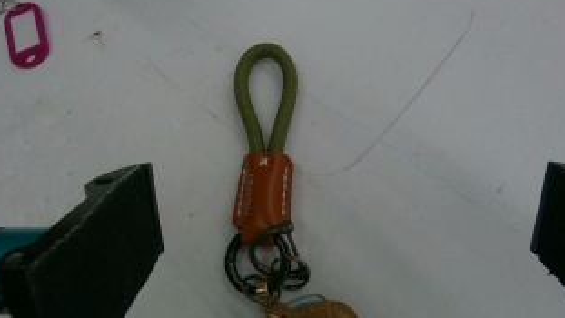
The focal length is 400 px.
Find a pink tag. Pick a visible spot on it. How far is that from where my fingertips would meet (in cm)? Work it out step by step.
Where the fingertips would meet: pixel (334, 191), depth ≈ 11.2 cm
Pink tag: pixel (24, 20), depth ≈ 23.1 cm
Forward = object depth − fingertip depth = 23.1 − 11.2 = 11.9 cm
Right of the fingertips ≈ -17.3 cm
Down from the fingertips ≈ -9.2 cm
Distance = √(forward² + right² + down²) = √(11.9² + (-17.3)² + (-9.2)²) = 22.9 cm
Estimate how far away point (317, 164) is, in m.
0.18
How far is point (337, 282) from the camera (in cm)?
15.8
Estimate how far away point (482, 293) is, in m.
0.15
